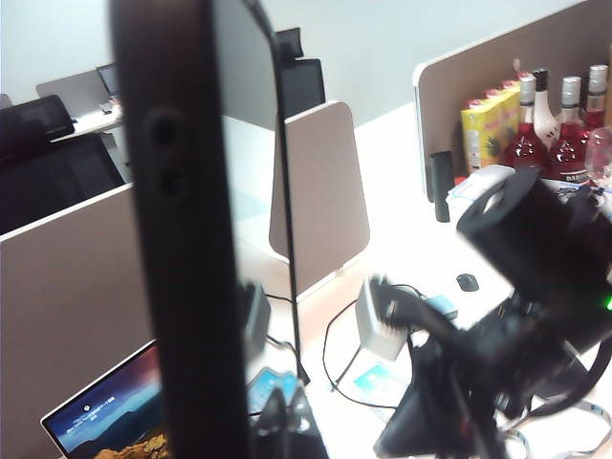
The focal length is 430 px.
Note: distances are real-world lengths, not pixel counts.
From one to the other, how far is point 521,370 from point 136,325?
53.6 centimetres

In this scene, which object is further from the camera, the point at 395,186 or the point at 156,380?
the point at 395,186

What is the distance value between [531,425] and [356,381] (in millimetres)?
239

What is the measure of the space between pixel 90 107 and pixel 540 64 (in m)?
3.326

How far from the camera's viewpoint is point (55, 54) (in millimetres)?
3276

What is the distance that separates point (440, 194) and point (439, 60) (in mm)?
291

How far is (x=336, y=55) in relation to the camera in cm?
302.2

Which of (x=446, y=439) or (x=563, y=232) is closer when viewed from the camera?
(x=563, y=232)

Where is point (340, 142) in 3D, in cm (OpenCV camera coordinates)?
(5.0, -16.6, 81.8)

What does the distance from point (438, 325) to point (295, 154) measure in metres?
0.502

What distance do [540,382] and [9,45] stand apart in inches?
154.89

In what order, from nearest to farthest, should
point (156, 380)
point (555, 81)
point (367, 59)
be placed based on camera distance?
1. point (156, 380)
2. point (555, 81)
3. point (367, 59)

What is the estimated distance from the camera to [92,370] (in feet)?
2.016

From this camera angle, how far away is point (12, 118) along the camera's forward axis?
1.747m

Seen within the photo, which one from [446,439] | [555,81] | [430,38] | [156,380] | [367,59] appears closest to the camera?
[446,439]

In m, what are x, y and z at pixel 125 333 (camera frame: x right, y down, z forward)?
(-0.274, 0.149, 0.633)

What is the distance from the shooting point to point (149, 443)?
0.522 m

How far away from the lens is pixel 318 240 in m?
0.844

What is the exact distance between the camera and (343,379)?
0.673 meters

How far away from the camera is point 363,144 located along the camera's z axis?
165.1 centimetres

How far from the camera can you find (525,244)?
0.847 ft

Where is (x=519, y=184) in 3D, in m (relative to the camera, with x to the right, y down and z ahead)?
(0.130, -0.030, 0.277)

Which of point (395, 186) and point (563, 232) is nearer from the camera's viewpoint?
point (563, 232)
